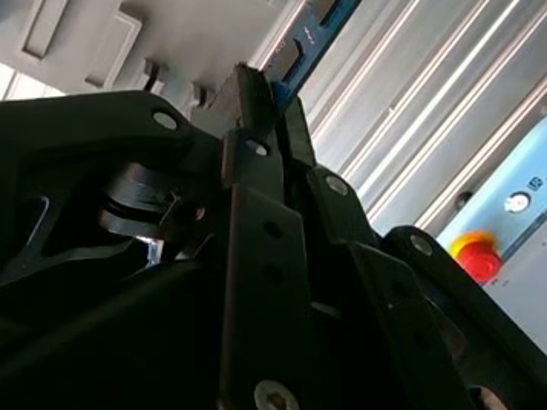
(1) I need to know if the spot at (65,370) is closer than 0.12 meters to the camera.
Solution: Yes
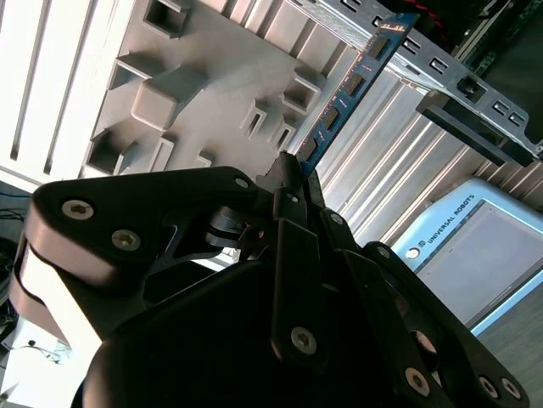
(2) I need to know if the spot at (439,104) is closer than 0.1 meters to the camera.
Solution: No
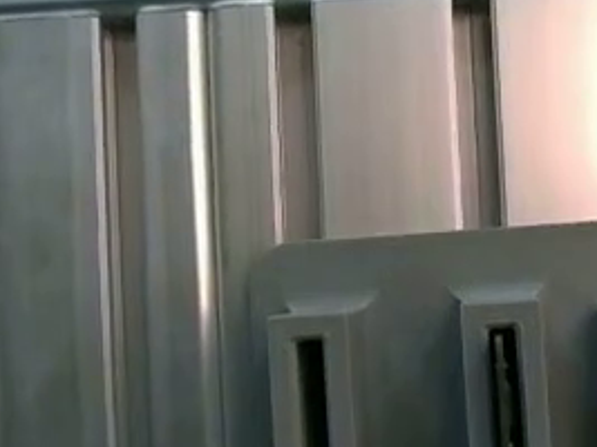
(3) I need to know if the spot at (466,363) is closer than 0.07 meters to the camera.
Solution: No
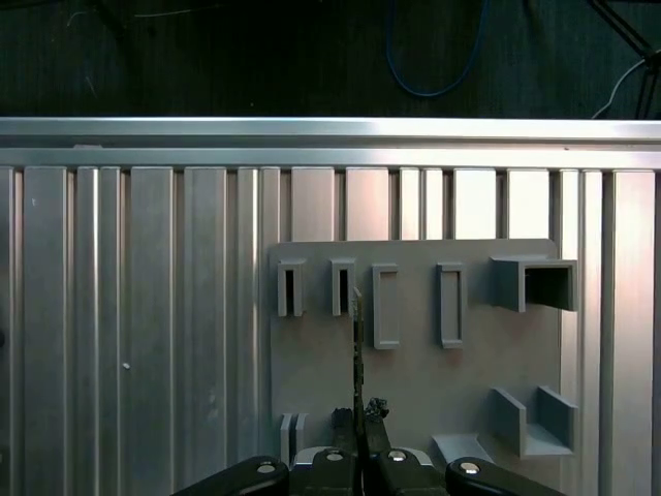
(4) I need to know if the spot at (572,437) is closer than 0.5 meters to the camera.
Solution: Yes
